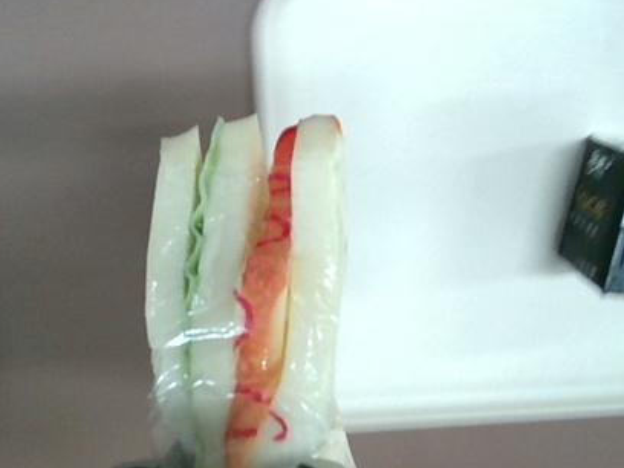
Is pixel (389, 306) more than 80 centimetres from where the picture was taken?
=> No
Is pixel (260, 80) more than 20 centimetres from where the picture was taken?
=> Yes
Is pixel (459, 58) more than 10 centimetres from where the picture was taken?
=> Yes
Is pixel (614, 436) more than 90 centimetres from where the picture was taken?
=> No
Is pixel (482, 25) more than 60 centimetres from where the picture was taken?
=> No
